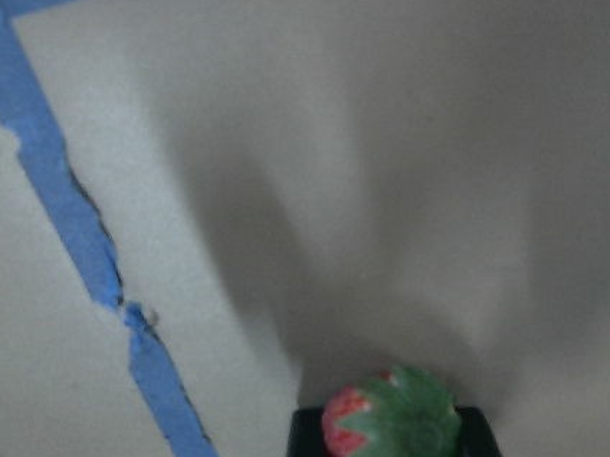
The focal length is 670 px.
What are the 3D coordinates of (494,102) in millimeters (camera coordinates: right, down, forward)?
(33, -22, 116)

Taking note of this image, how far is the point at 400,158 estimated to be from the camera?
0.122m

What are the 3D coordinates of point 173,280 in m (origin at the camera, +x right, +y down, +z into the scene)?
(-0.026, 0.010, 0.136)

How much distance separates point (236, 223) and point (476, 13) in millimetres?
58

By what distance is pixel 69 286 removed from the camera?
0.136 meters

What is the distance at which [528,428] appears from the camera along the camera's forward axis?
0.511 ft

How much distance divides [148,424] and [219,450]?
18mm

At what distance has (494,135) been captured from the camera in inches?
4.69

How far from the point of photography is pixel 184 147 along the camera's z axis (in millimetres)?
121

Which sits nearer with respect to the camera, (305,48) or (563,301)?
(305,48)

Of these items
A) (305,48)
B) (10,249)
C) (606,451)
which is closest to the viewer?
(305,48)

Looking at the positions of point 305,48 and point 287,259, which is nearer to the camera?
point 305,48

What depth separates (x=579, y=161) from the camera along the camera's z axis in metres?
0.122

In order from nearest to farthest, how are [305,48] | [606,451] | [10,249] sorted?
[305,48], [10,249], [606,451]

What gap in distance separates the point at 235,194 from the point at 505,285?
0.190 ft

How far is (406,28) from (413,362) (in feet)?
0.239

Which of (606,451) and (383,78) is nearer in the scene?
(383,78)

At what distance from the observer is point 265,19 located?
0.110 metres

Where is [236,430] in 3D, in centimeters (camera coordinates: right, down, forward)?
(-1.6, 4.7, 15.6)

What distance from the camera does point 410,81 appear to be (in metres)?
0.114

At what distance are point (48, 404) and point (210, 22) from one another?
94 mm

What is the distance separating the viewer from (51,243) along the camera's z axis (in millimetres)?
131
